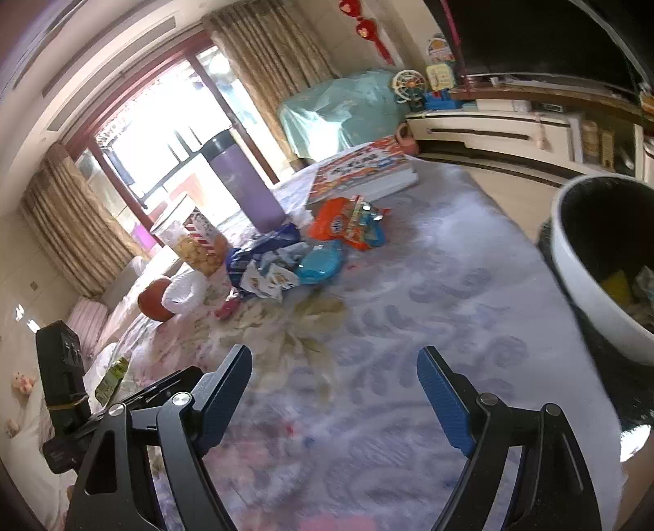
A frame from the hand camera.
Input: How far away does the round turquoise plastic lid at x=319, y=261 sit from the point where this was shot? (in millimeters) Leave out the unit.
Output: 250
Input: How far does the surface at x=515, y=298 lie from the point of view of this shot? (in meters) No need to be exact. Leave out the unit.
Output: 0.13
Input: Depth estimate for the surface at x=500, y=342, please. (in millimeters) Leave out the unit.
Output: 119
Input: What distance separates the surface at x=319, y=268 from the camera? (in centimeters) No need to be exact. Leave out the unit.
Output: 24
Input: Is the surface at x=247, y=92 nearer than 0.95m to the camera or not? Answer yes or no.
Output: No.
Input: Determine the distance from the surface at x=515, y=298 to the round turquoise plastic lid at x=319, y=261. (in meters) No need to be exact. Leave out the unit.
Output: 0.18
